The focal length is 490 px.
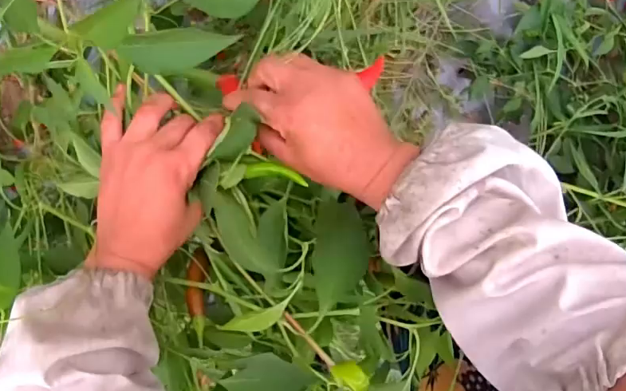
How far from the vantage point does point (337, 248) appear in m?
0.396

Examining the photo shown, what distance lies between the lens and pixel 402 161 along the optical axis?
36.1 cm

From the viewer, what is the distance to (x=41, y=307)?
29.1 centimetres

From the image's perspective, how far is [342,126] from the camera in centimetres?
35.6

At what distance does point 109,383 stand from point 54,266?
0.213 metres

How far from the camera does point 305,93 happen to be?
353 mm

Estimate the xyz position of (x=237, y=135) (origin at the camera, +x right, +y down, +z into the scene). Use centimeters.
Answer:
(-5.7, -4.6, 37.2)

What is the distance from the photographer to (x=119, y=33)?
0.868 feet

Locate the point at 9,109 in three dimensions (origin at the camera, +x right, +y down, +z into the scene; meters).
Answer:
(-0.484, -0.150, 0.677)

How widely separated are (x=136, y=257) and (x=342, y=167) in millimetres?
168

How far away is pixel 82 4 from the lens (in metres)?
0.623

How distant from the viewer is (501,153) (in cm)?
32.8

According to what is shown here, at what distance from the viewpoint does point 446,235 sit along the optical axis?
13.10 inches

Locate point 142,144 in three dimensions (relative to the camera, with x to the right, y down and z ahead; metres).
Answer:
(-0.128, -0.040, 0.355)
